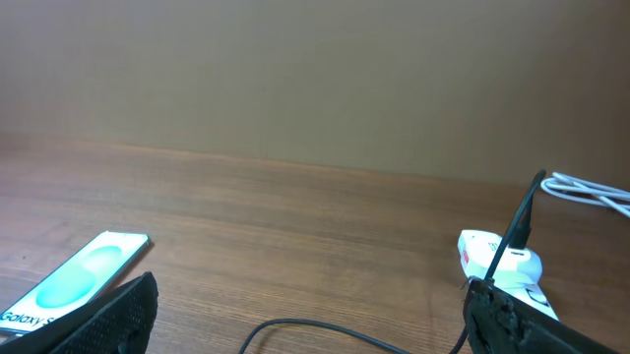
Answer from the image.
fingertip-to-phone distance:
0.353 m
